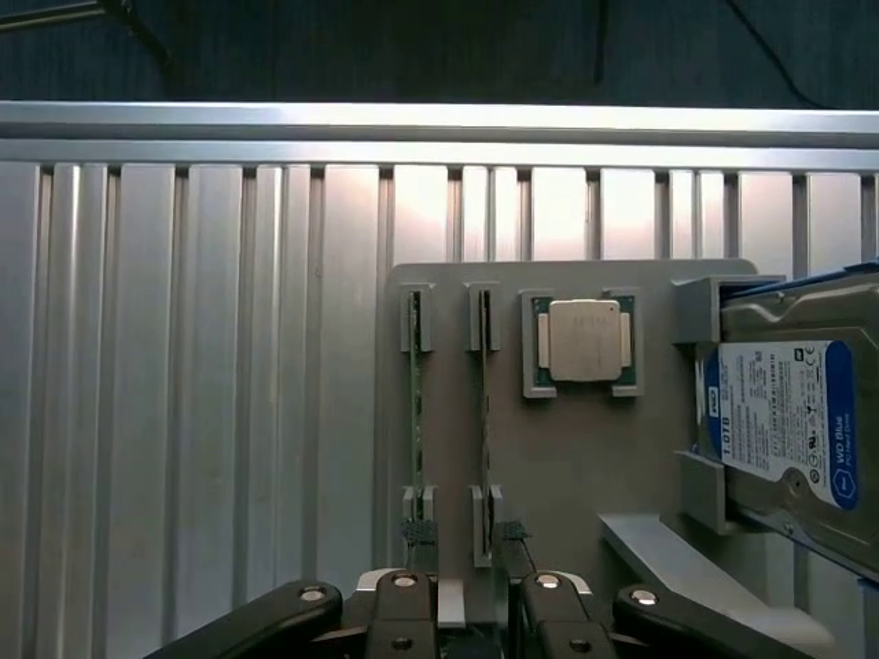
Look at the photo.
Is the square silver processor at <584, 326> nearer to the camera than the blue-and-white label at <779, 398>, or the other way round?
blue-and-white label
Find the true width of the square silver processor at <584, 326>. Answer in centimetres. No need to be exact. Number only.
4
